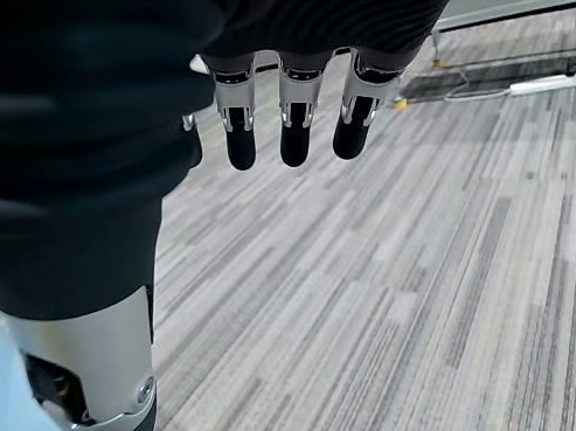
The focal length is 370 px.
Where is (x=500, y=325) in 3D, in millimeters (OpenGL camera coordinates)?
(426, -221, -754)

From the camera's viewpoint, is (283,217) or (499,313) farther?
(283,217)

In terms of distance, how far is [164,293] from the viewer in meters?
1.16

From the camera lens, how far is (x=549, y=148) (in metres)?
1.22

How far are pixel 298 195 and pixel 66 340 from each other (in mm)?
1386

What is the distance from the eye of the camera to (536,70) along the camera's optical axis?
174.6 cm

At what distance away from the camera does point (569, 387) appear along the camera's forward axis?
626mm

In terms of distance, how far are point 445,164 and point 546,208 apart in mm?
388

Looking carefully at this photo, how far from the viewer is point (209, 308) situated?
1031 mm

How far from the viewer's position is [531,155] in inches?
47.84

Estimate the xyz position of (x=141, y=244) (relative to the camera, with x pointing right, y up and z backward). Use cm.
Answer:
(-2.6, -0.5, -6.4)

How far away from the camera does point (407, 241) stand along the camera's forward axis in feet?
3.41

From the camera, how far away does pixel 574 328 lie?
70.9cm

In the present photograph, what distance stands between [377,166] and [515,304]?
77.1 cm

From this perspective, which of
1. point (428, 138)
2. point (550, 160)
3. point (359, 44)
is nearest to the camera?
point (359, 44)

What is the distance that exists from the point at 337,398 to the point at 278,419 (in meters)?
0.12

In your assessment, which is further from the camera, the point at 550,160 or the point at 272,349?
the point at 550,160

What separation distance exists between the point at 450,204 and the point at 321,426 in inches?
29.37

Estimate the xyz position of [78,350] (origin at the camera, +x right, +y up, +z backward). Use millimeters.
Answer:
(-37, -24, -64)

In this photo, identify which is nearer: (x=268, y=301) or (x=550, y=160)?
(x=268, y=301)

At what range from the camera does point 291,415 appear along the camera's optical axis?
0.70 m

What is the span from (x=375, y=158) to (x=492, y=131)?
424 millimetres

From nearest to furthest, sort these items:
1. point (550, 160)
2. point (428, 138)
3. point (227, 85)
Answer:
point (227, 85) < point (550, 160) < point (428, 138)
